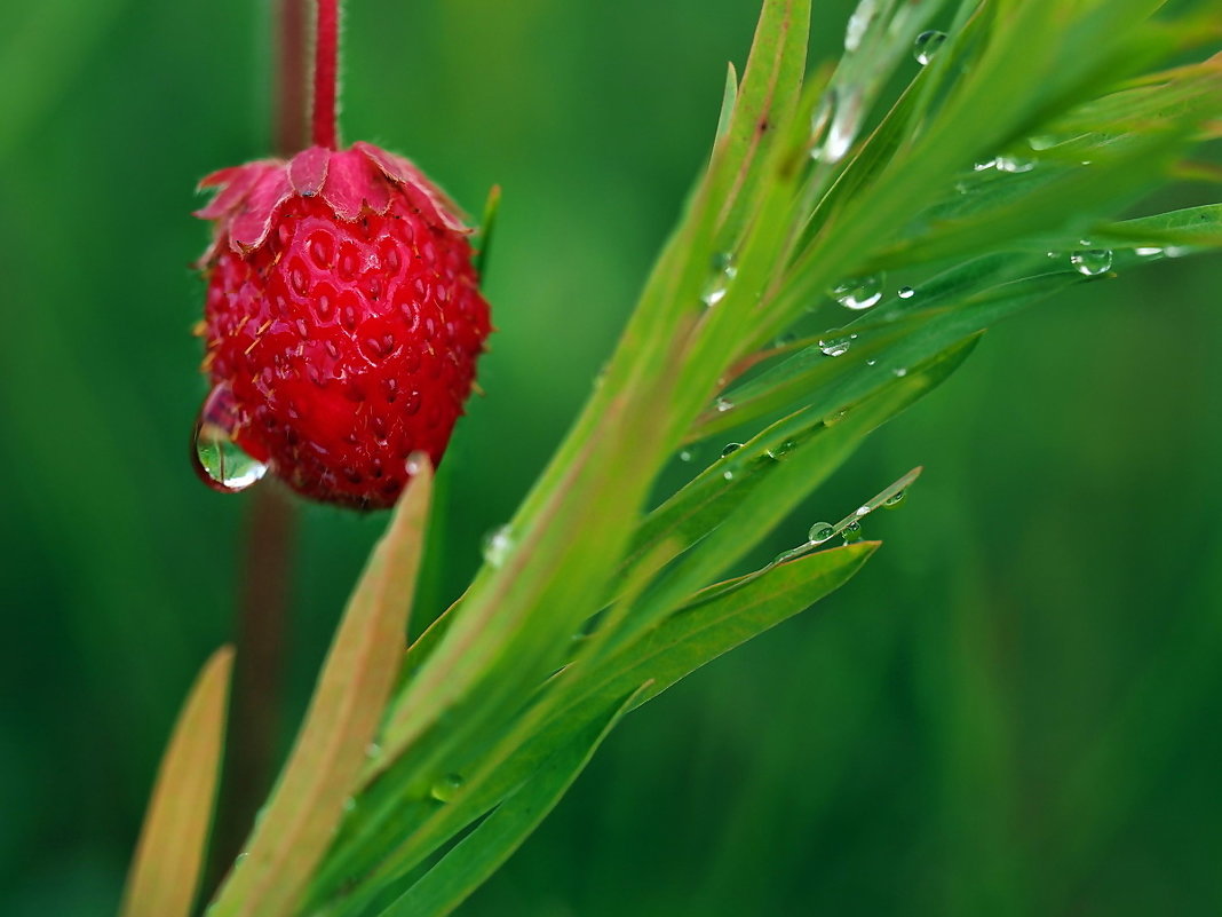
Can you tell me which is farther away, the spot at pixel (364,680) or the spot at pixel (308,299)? the spot at pixel (308,299)
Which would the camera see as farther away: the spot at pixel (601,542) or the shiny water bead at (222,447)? the shiny water bead at (222,447)
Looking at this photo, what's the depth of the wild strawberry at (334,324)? 81mm
